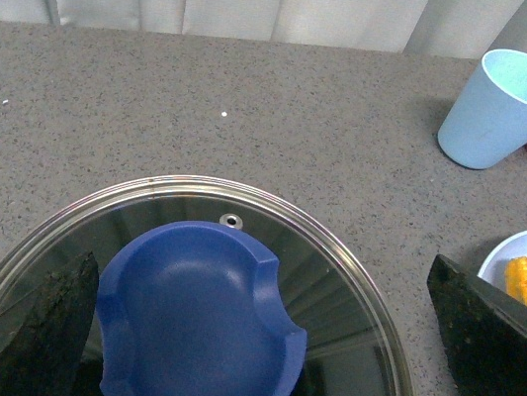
In the wrist camera, up or down from the end effector centerline, how far is the corn @ <523, 270>? Measure in cm. Use a full sentence.
In the end effector's frame, the corn @ <523, 270>'s up/down displacement from the approach line is 10.4cm down.
Distance the end effector must still advance to come level with the corn @ <523, 270>? Measure in cm. Use a full sentence.
Looking down the gripper's axis, the fingertips are behind the corn @ <523, 270> by 11.8cm.
Which side of the fingers is the corn @ <523, 270> on, and how far over? Measure in cm. Use a full sentence.
With respect to the gripper tips, the lateral displacement of the corn @ <523, 270> is 18.7cm to the right.
